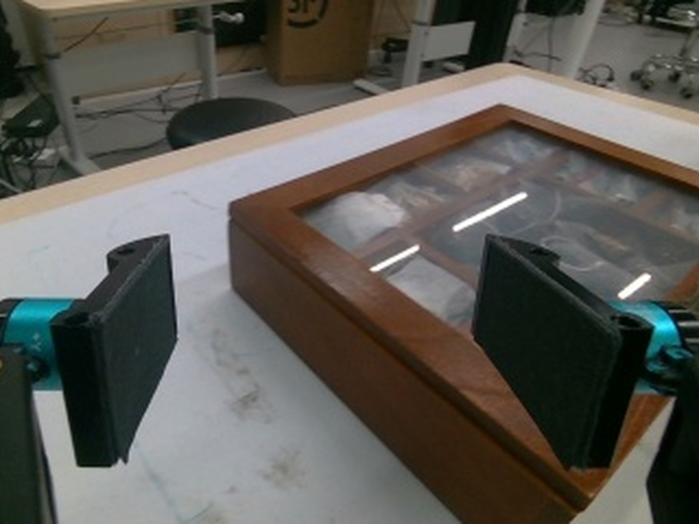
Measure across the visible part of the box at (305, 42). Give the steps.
Physical size ≈ 55.8 cm
Endpoints: (267, 42), (368, 42)
Size in the image = 368 − 267 = 101 px
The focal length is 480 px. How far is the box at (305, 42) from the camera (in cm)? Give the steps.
Depth = focal length × physical size / size in the image = 480 × 55.8 / 101 = 265.2 cm
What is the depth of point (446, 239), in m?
0.25
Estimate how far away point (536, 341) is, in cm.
8.7
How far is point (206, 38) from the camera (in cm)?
176.4
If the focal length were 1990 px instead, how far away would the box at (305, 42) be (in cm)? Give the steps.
Depth = focal length × physical size / size in the image = 1990 × 55.8 / 101 = 1099.4 cm
